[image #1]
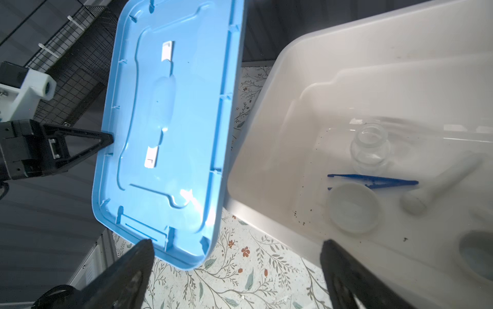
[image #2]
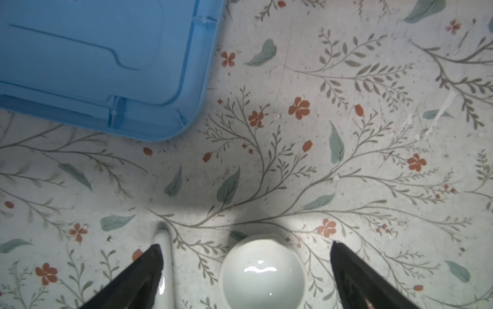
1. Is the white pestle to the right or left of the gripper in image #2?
Left.
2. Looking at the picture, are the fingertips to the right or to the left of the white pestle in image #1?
Left.
